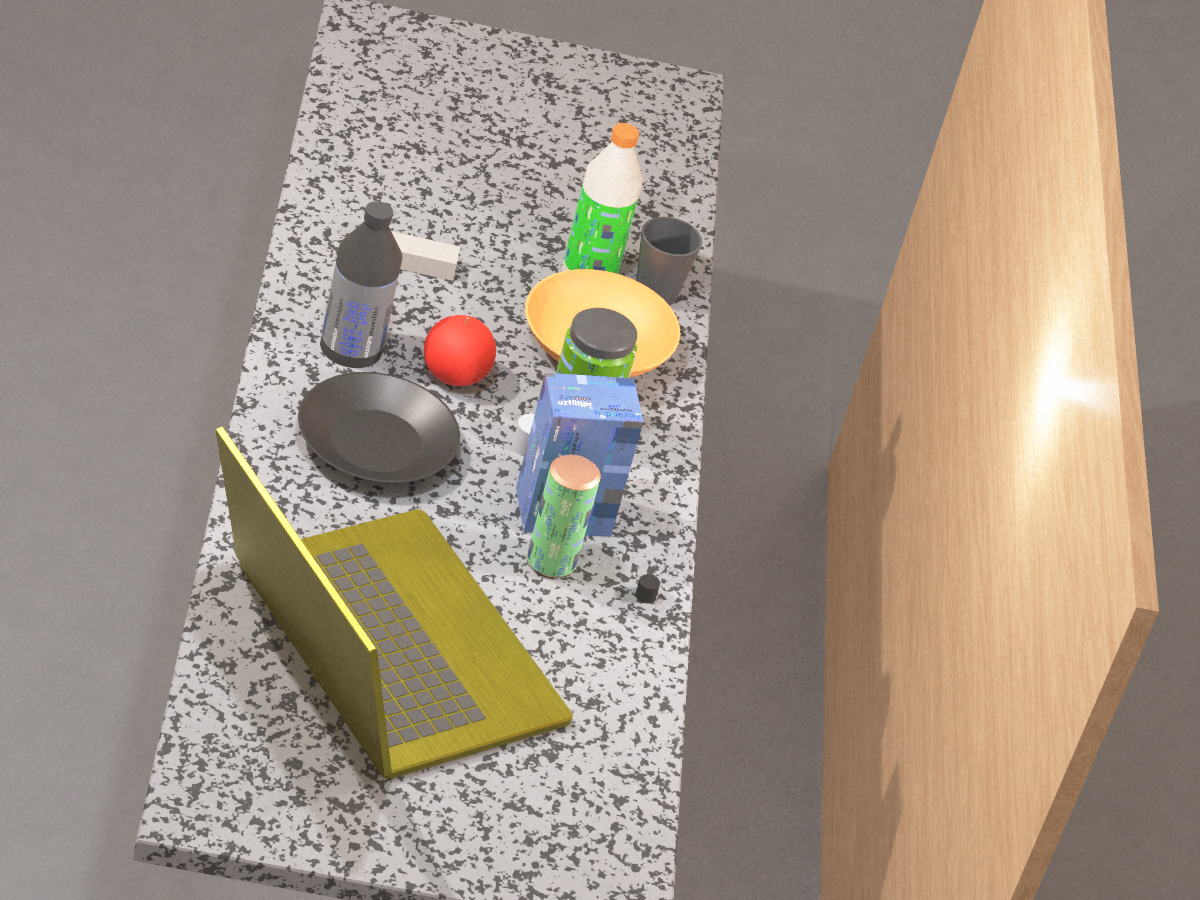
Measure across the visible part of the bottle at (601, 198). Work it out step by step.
Actual size: about 6.5 cm
Opposite edges: (580, 193), (635, 207)
Size in pixels = sqrt((635 - 580)^2 + (207 - 193)^2) = 57 px
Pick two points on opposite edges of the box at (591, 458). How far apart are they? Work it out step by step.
Actual size: about 11.2 cm
Opposite edges: (527, 442), (629, 468)
Size in pixels = sqrt((629 - 527)^2 + (468 - 442)^2) = 105 px
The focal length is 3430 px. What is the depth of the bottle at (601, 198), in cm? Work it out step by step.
Depth = focal length * actual size / size in pixels = 3430 * 6.5 / 57 = 391.1 cm
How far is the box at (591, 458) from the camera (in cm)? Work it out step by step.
Depth = focal length * actual size / size in pixels = 3430 * 11.2 / 105 = 365.9 cm
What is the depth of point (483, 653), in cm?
347.9
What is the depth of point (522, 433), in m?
3.718
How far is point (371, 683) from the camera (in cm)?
322.4
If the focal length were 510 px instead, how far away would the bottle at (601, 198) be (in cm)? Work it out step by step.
Depth = focal length * actual size / size in pixels = 510 * 6.5 / 57 = 58.2 cm
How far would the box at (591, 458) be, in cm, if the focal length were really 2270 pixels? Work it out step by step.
Depth = focal length * actual size / size in pixels = 2270 * 11.2 / 105 = 242.1 cm
